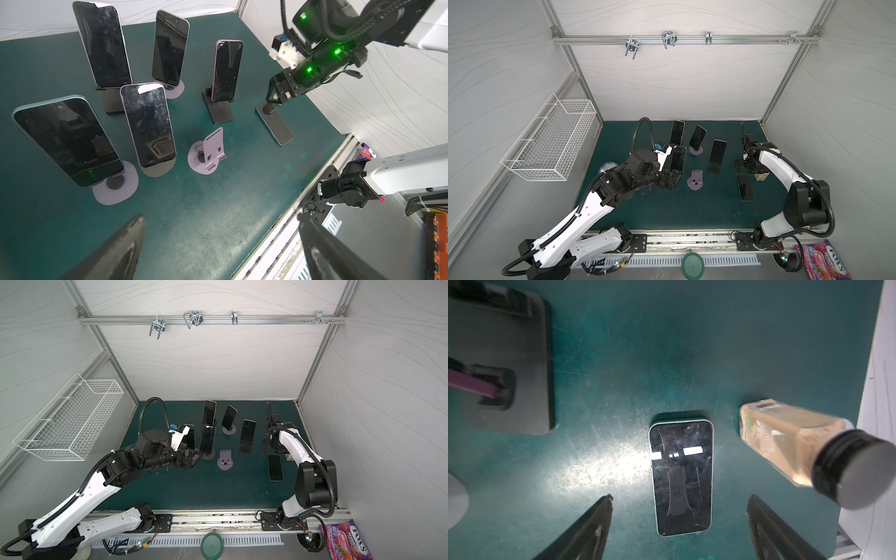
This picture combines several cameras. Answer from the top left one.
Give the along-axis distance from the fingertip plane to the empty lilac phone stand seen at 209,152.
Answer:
9 inches
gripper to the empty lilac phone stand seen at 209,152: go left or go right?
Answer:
left
